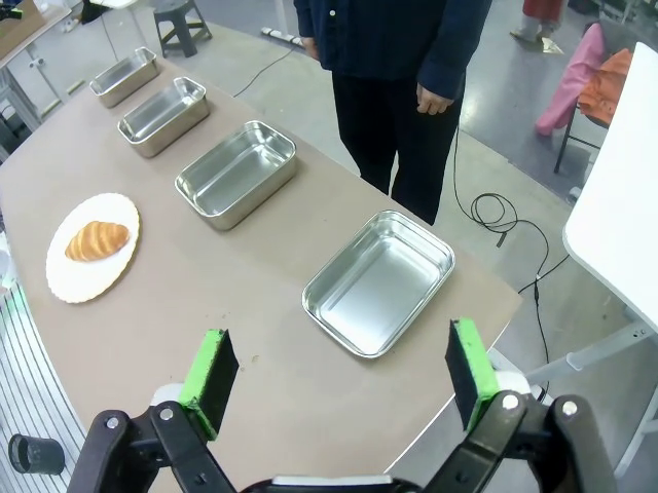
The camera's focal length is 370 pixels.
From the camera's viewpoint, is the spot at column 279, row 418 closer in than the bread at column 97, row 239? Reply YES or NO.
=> YES
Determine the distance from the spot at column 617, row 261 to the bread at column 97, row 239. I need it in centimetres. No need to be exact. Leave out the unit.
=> 89
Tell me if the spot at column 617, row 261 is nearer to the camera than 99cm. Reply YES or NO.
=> YES
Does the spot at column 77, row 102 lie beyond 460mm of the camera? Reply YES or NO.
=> YES
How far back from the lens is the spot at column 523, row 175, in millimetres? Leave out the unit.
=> 1673
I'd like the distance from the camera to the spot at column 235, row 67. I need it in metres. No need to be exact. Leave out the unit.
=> 2.32
